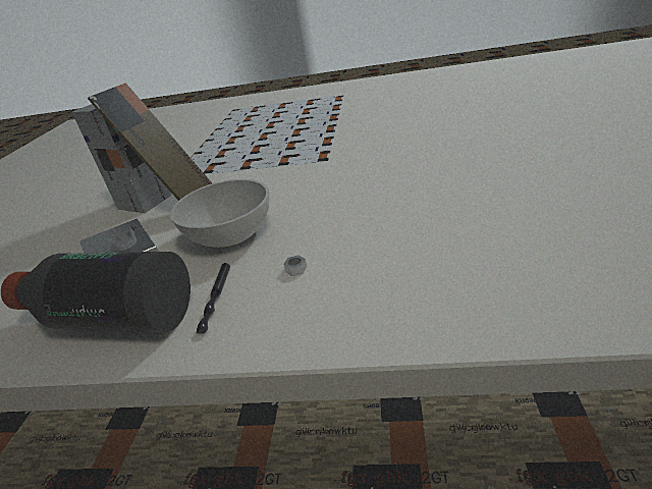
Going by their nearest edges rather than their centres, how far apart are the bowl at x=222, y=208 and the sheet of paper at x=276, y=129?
0.115 m

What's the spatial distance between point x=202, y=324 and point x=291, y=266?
0.083 m

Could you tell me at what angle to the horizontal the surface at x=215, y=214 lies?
47 deg

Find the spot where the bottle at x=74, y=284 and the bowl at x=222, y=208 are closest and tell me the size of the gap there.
0.044 m

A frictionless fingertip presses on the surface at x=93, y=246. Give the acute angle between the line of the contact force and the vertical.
0 deg

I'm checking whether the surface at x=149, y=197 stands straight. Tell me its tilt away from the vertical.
0 deg

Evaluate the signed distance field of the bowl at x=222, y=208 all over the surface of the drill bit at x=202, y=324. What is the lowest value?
0.022 m

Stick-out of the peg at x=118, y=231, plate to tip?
0.014 m

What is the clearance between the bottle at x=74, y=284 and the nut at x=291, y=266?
0.074 m

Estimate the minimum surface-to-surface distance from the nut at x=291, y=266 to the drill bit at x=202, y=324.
0.049 m

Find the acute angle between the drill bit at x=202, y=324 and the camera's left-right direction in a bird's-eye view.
88 deg

